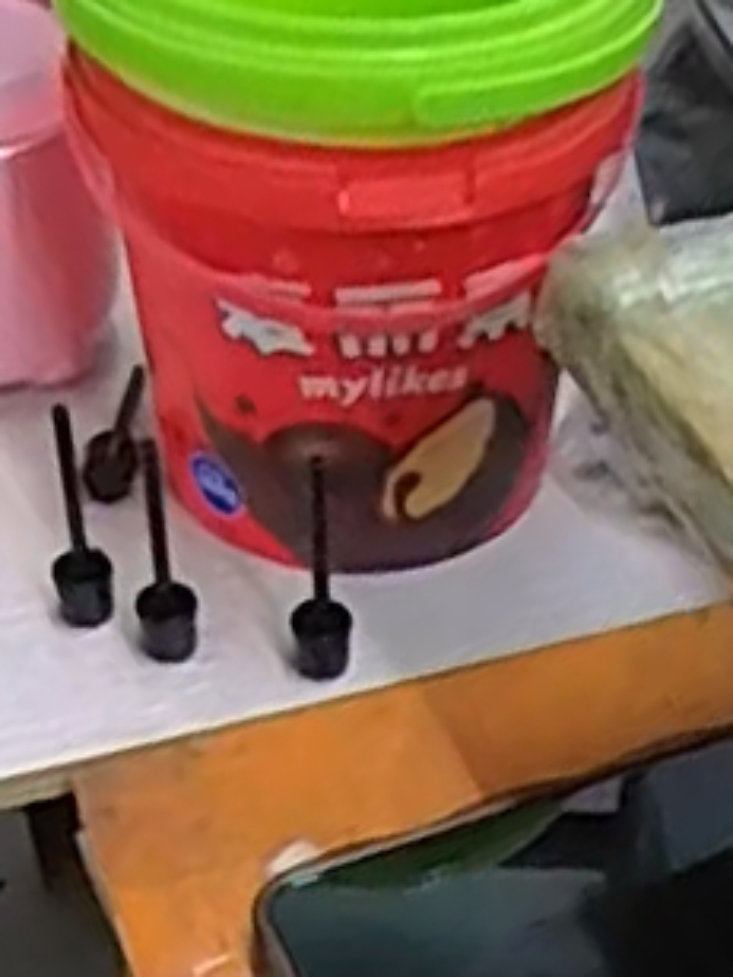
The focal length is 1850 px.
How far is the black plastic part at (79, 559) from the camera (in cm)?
45.2
